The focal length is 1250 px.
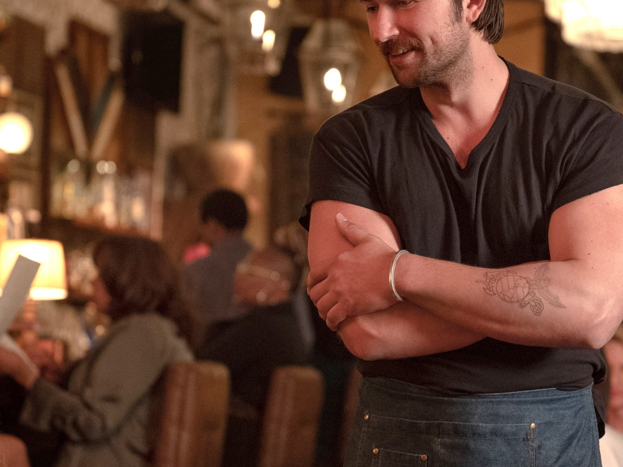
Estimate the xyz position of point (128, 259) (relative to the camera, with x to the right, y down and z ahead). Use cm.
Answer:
(-64, 9, 441)

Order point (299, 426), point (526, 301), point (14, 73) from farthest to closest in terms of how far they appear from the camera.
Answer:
1. point (14, 73)
2. point (299, 426)
3. point (526, 301)

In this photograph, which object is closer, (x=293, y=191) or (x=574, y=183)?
(x=574, y=183)

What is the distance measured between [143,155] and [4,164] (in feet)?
7.67

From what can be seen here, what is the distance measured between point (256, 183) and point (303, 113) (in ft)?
2.41

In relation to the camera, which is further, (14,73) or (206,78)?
(206,78)

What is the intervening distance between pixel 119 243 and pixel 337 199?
2647 millimetres

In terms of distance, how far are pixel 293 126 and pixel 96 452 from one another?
6878 mm

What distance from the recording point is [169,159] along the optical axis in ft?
32.2

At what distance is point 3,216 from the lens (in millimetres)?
6805

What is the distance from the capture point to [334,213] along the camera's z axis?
1.91 meters

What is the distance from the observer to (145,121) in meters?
9.23

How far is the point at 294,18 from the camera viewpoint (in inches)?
390

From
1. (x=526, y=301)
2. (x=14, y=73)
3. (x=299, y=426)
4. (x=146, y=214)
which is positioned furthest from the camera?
(x=146, y=214)

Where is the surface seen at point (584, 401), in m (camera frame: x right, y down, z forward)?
(0.40, 0.25, 1.84)

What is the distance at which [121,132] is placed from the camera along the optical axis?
348 inches

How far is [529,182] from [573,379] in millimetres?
294

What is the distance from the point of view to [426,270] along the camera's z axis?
174cm

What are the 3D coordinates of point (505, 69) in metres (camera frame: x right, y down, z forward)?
(0.30, -0.25, 1.92)

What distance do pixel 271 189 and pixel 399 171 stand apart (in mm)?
8790

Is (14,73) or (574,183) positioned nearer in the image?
(574,183)

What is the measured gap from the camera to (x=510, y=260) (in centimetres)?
182

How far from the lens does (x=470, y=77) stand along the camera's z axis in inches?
73.3
